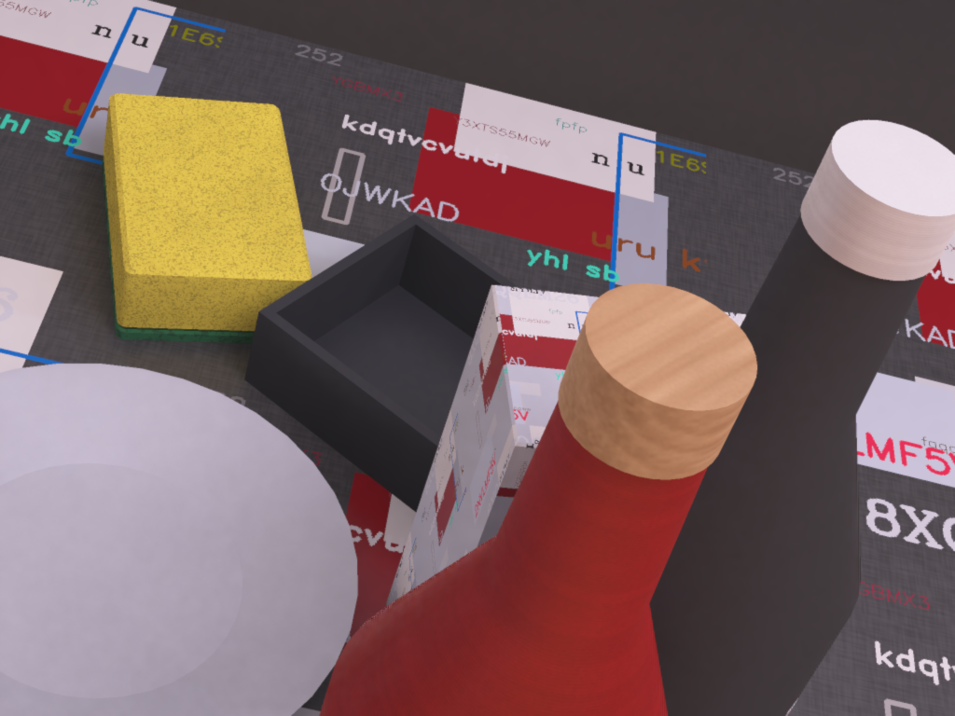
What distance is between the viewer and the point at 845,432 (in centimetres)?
37.9

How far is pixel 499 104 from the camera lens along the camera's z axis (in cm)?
85.5

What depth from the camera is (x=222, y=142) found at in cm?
71.9

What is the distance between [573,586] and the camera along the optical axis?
1.008ft

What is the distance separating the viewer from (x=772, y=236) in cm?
83.1

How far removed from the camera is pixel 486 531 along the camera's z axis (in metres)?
0.489

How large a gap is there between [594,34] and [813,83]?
0.415 feet

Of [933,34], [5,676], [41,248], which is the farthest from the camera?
[933,34]

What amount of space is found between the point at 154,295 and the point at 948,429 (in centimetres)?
35.2

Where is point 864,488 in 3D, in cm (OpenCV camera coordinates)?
(16.2, 5.5, 72.0)

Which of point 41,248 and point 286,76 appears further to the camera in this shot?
point 286,76

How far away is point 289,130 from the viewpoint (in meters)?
0.800

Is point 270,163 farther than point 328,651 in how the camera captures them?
Yes

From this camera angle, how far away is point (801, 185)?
2.846ft

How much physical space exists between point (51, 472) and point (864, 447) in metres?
0.342

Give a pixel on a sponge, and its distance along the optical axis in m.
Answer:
(198,217), 0.682 m

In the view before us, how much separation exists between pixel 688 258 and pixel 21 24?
33.2cm

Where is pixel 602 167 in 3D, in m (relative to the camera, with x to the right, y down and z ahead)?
(0.061, -0.093, 0.838)
